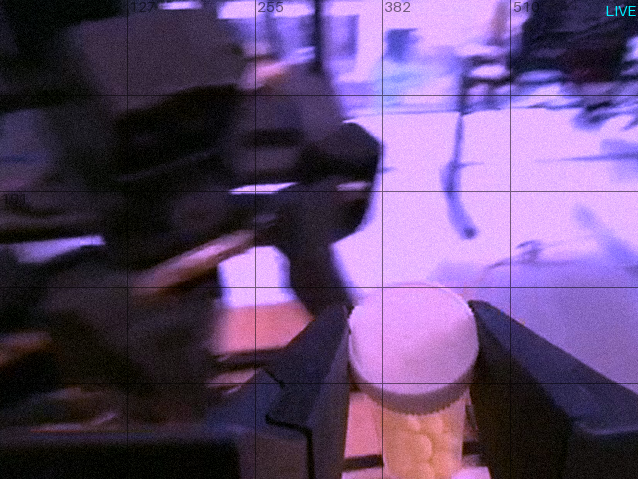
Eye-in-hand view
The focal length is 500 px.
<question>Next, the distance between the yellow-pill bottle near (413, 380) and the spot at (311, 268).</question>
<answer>My estimate is 0.12 metres.</answer>
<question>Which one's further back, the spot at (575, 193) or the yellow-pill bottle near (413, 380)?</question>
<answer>That would be the spot at (575, 193).</answer>
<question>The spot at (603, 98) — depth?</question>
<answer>It's roughly 3.36 metres from the lens.</answer>
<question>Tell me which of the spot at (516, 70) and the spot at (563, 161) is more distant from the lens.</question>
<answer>the spot at (563, 161)</answer>
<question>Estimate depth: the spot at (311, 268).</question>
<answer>Depth: 0.21 metres.</answer>
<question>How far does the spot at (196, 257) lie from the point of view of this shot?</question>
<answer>Roughly 0.19 metres.</answer>
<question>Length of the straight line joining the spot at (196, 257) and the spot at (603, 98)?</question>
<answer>About 3.91 metres apart.</answer>
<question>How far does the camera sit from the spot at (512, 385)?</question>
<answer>Roughly 0.07 metres.</answer>
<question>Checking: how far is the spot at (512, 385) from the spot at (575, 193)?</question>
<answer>About 3.01 metres, straight-line.</answer>
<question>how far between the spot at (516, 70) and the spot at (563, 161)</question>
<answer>About 1.30 metres, straight-line.</answer>
